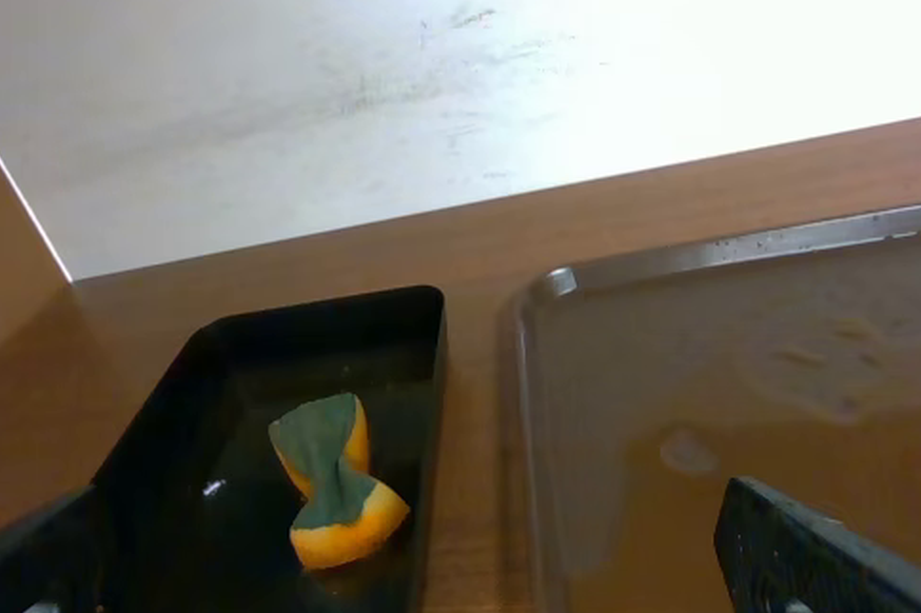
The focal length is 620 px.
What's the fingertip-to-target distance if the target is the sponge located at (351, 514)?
Something like 7.9 inches.
